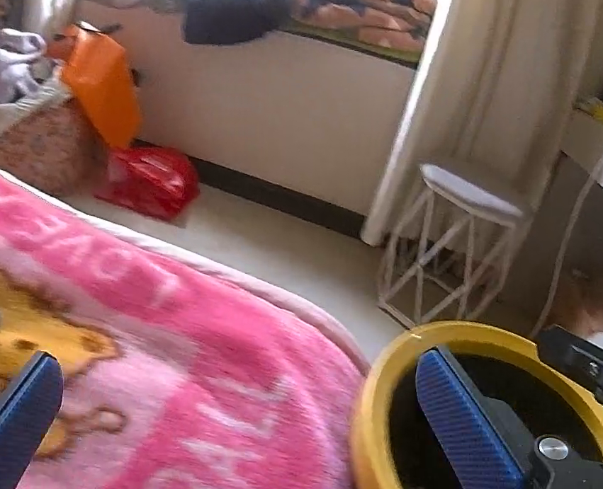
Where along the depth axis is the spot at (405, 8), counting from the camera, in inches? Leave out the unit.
48.0
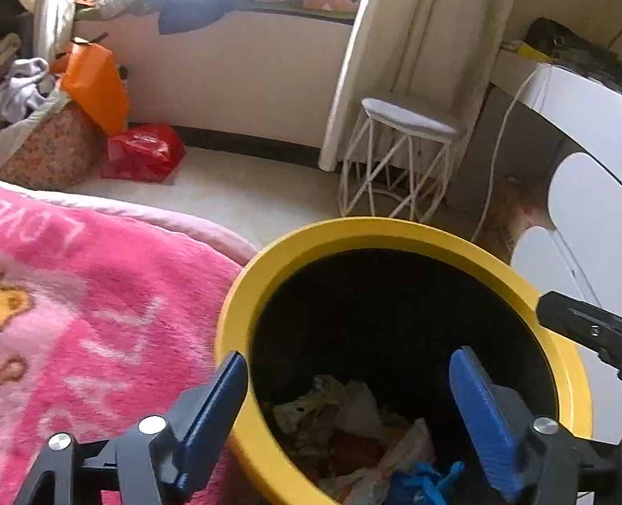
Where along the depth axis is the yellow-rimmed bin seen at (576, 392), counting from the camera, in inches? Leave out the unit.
7.1
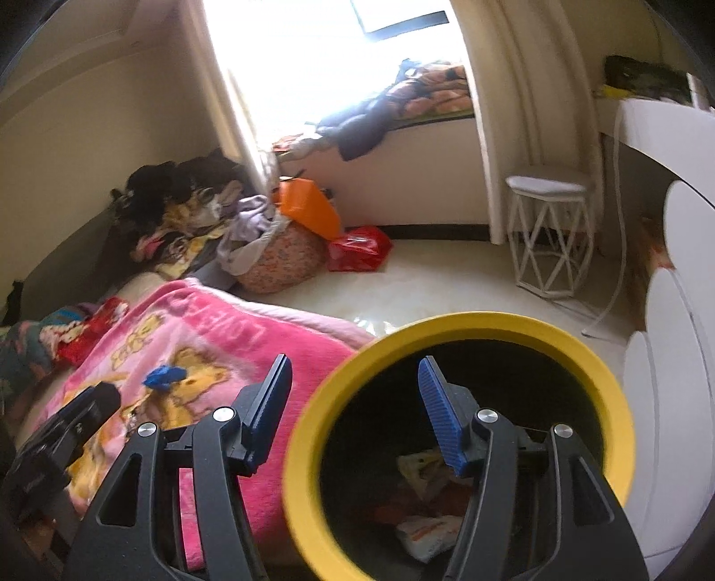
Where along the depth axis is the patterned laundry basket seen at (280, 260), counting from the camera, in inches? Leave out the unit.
57.6
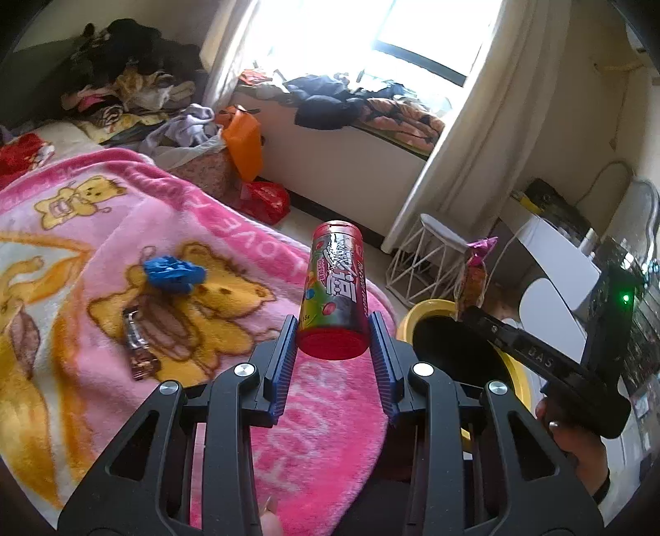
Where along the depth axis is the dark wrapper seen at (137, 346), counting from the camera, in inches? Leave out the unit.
6.8
